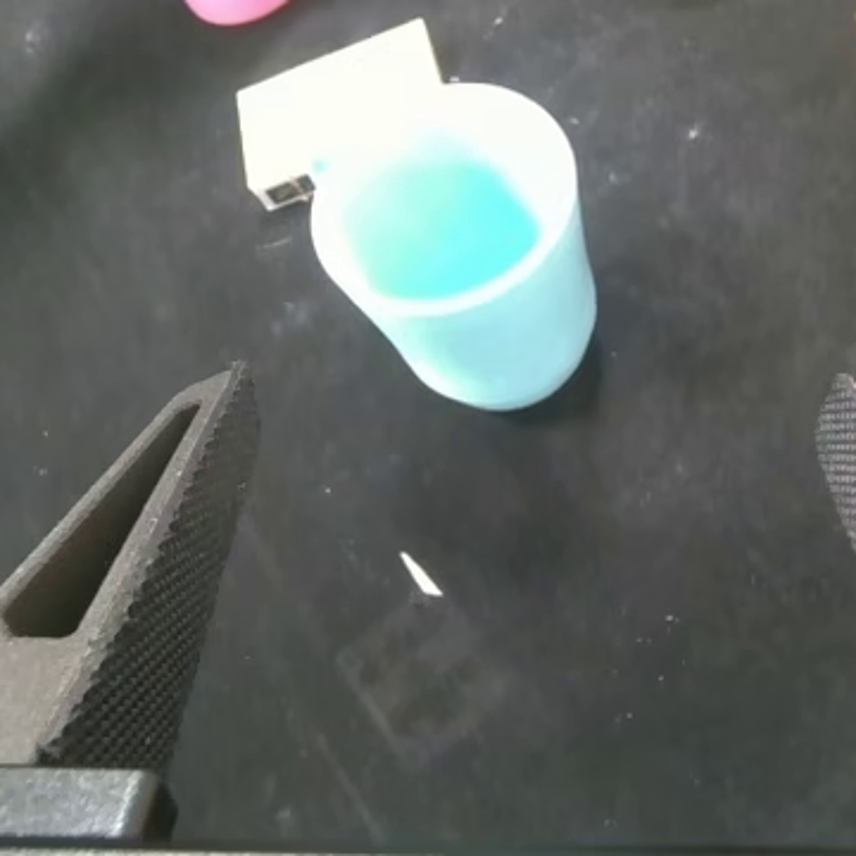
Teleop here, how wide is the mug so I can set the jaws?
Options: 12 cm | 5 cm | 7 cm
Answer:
7 cm
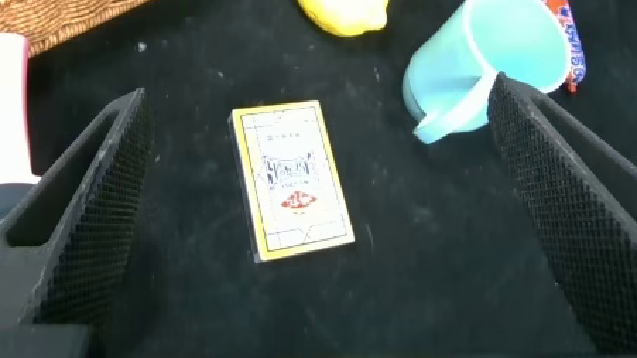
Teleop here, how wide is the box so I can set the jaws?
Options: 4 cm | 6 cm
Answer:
6 cm
